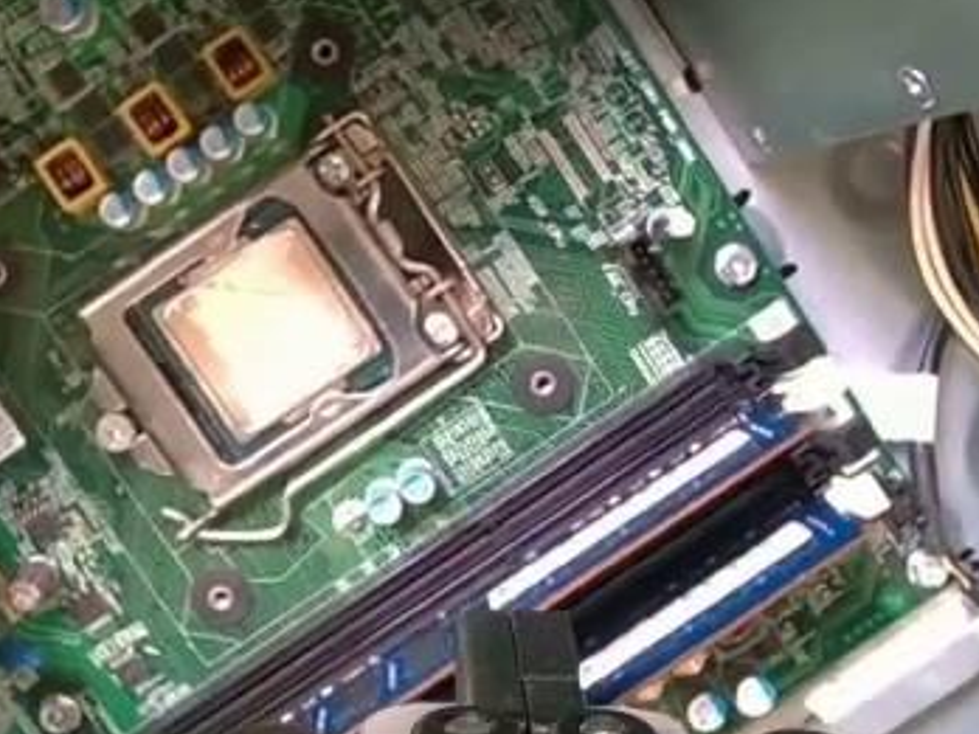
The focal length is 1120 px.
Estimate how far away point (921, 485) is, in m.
0.217
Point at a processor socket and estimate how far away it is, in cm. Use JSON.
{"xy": [288, 333], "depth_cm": 20.7}
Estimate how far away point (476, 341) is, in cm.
21.0
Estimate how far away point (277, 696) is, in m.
0.212
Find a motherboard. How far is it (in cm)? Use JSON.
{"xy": [144, 257], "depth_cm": 20.7}
